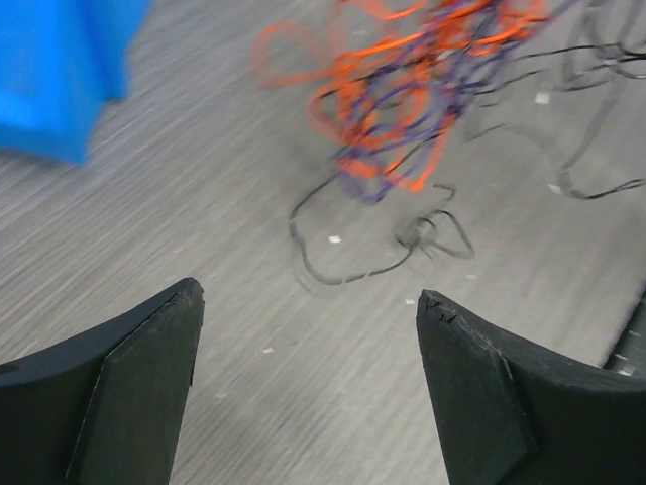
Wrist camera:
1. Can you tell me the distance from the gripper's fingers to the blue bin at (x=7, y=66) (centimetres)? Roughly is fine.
Around 20 cm.
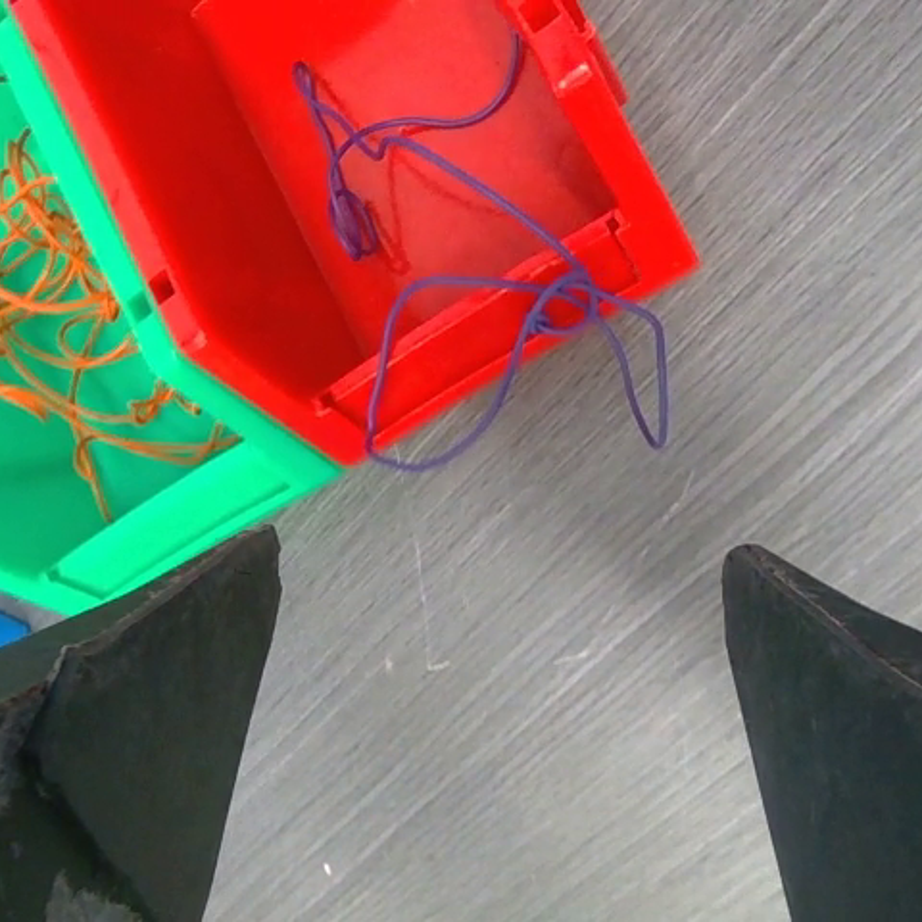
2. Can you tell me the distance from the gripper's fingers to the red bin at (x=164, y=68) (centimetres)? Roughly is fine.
Around 20 cm.
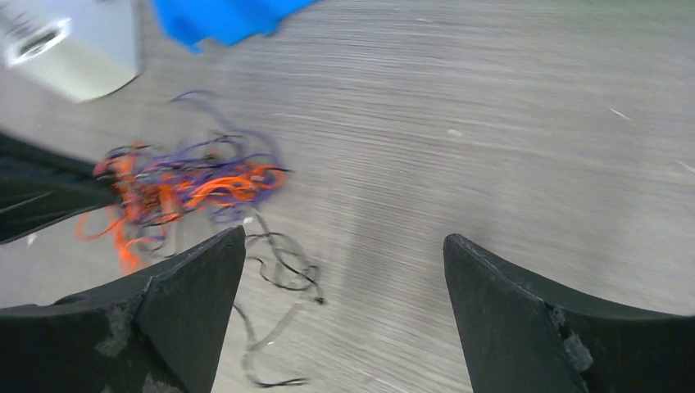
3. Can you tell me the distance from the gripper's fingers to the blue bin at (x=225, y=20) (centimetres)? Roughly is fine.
Around 23 cm.
